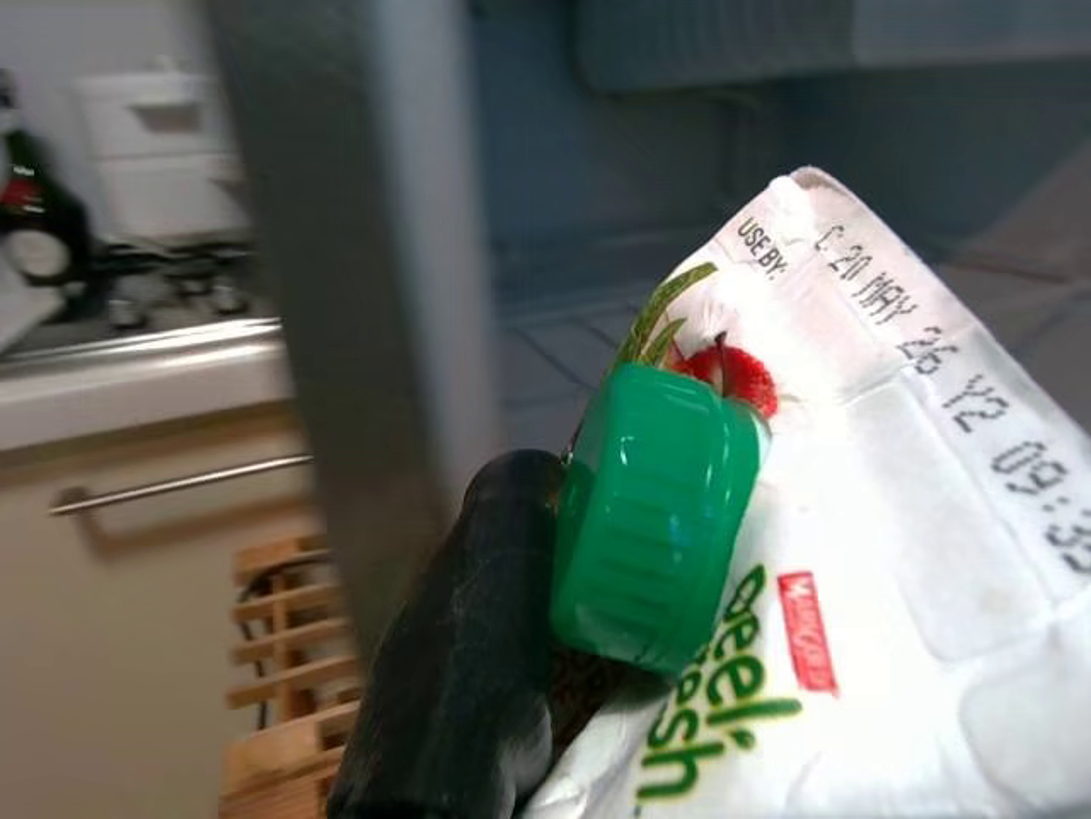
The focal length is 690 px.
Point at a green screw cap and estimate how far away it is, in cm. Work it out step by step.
Pixel: (660, 476)
Opposite edges: (612, 658), (687, 378)
Apparent span = sqrt((687 - 612)^2 + (658 - 378)^2) = 290 px
Real span: about 2.7 cm
Distance from the camera = focal length * real span / apparent span = 690 * 2.7 / 290 = 6.4 cm
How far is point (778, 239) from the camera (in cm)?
8.5
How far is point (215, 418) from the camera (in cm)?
49.9
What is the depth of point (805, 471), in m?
0.07
